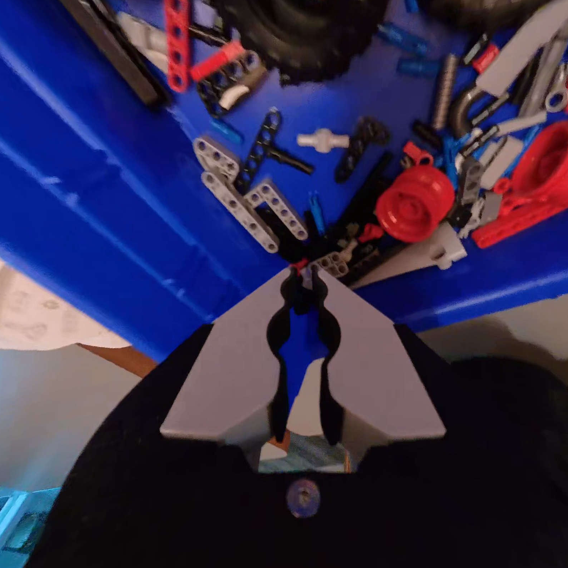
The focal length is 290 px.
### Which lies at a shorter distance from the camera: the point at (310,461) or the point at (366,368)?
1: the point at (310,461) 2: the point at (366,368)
2: the point at (366,368)

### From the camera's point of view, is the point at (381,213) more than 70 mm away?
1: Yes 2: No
1: Yes

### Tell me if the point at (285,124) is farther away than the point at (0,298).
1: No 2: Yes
1: No

